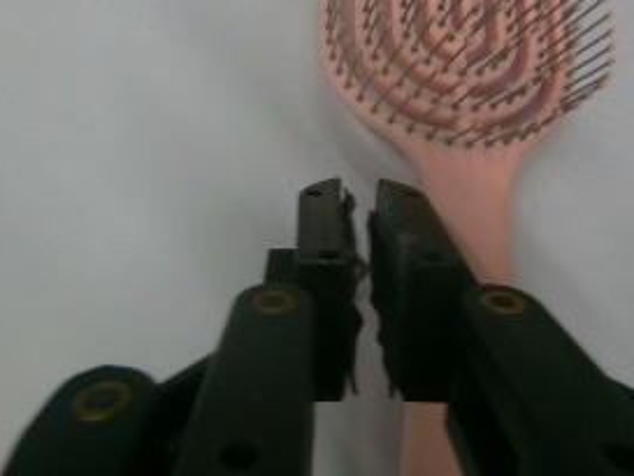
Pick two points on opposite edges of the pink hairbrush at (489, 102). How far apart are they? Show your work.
Real size ≈ 6.7 cm
Edge pixels: (344, 102), (584, 102)
Size in pixels = 584 − 344 = 240 px
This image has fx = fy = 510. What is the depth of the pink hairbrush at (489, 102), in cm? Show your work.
Distance from the camera = focal length × real size ÷ size in pixels = 510 × 6.7 ÷ 240 = 14.2 cm
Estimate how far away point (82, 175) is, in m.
0.134
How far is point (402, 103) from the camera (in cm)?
12.6
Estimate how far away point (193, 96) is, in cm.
13.9
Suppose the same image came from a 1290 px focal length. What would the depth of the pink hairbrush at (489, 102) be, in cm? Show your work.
Distance from the camera = focal length × real size ÷ size in pixels = 1290 × 6.7 ÷ 240 = 36.0 cm
